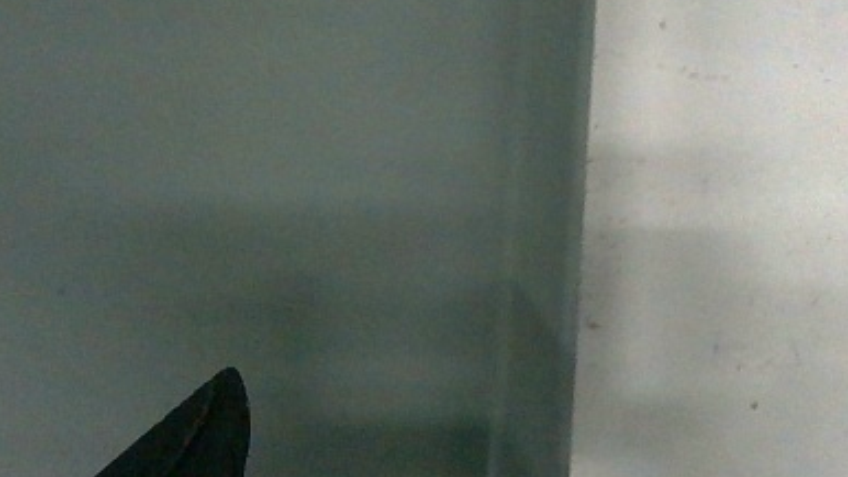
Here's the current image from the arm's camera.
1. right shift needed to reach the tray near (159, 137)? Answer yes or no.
no
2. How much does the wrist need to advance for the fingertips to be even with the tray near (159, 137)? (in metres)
0.042 m
